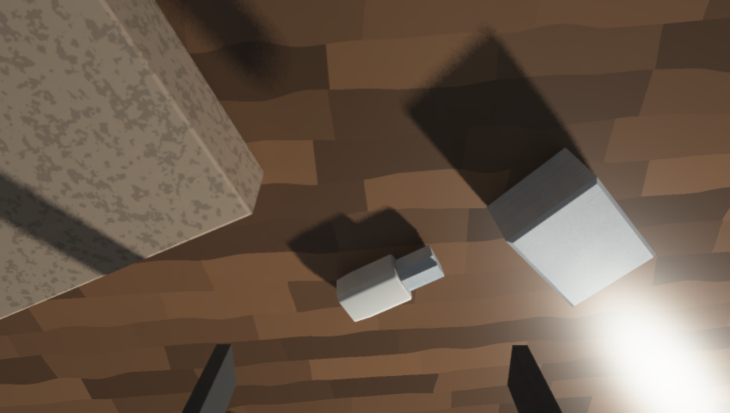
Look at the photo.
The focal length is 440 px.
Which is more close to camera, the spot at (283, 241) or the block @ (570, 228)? the block @ (570, 228)
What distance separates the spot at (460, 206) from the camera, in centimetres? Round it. approx. 17 centimetres
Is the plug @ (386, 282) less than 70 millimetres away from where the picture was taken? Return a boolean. false
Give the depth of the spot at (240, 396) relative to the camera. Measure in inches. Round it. approx. 8 inches
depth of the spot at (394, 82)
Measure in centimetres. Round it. approx. 14 centimetres
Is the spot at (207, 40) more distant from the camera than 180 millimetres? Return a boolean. false
